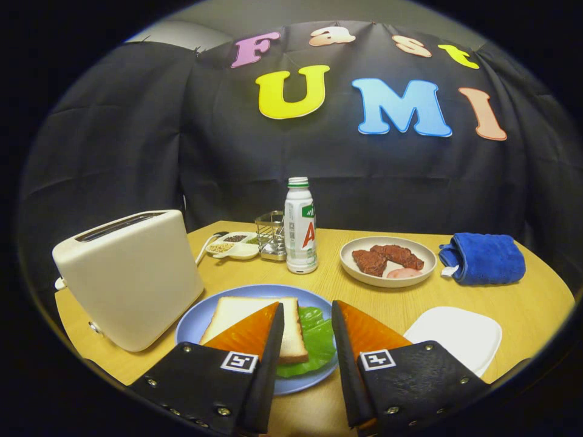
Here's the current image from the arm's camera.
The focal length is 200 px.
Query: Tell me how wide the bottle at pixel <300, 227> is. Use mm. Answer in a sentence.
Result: That'd be about 58 mm.
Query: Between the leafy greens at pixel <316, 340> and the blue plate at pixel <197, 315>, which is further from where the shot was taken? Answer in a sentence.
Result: The more distant is the blue plate.
